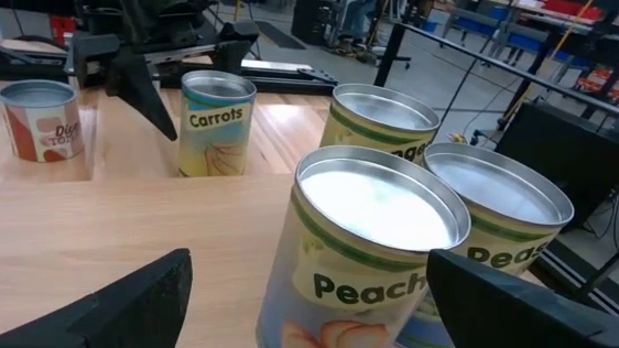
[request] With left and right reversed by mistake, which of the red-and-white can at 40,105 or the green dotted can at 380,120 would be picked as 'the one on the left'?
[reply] the green dotted can
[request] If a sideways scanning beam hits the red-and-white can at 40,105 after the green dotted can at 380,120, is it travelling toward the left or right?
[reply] left
